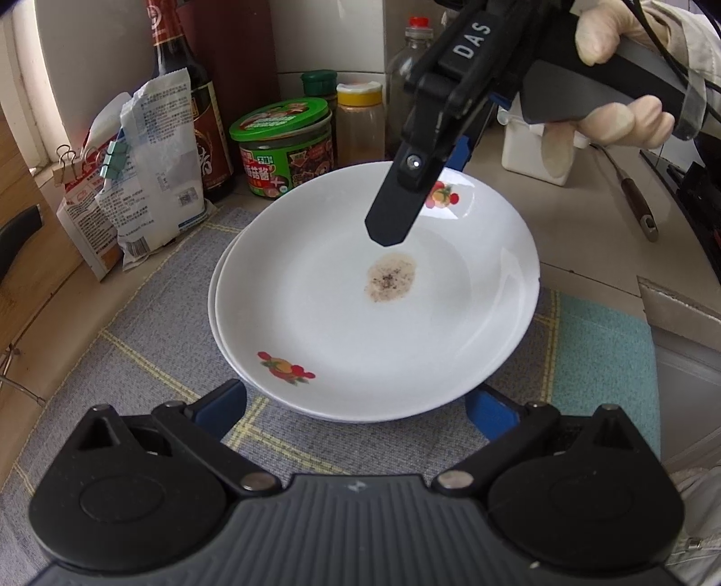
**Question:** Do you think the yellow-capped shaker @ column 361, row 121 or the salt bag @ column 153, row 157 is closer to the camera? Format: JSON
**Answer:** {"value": "salt bag"}

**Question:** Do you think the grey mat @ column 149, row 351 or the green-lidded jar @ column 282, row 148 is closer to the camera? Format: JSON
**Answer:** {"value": "grey mat"}

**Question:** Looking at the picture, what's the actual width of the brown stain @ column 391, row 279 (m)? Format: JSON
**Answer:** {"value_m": 0.027}

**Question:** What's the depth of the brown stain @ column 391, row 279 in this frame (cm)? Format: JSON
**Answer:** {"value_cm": 19.7}

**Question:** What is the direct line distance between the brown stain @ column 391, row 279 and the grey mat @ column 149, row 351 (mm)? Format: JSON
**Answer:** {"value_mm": 175}

